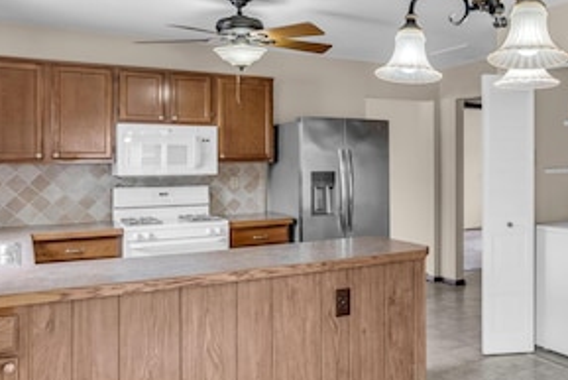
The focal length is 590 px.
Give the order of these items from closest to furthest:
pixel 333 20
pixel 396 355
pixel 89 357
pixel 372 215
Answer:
pixel 89 357 < pixel 396 355 < pixel 333 20 < pixel 372 215

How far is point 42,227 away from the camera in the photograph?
5124 millimetres

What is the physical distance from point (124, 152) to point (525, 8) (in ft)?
12.9

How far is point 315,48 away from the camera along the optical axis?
147 inches

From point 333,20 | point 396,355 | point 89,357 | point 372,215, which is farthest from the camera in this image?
point 372,215

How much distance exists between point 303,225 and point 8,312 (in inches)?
121

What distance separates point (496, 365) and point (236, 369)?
6.60ft

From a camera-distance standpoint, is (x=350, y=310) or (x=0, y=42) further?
(x=0, y=42)

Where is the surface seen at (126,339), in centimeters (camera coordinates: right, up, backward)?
(-62, -61, -263)

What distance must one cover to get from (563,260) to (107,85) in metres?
3.81

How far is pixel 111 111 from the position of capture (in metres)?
5.12

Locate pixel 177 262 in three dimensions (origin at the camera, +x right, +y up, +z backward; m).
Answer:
(-0.47, -0.33, -2.93)

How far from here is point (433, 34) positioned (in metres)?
4.75

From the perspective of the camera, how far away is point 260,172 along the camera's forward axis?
5904mm

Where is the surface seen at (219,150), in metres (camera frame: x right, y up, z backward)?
(-0.54, 0.36, -5.44)

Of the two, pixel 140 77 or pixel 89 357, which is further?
pixel 140 77

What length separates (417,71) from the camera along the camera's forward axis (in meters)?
2.12

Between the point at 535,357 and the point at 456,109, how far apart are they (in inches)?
113

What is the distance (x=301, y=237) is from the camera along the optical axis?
529 centimetres

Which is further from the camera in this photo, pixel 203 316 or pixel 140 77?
pixel 140 77

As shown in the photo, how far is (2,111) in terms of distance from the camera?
4.85 meters

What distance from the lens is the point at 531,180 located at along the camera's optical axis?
3943 millimetres

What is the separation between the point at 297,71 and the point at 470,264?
3.37m
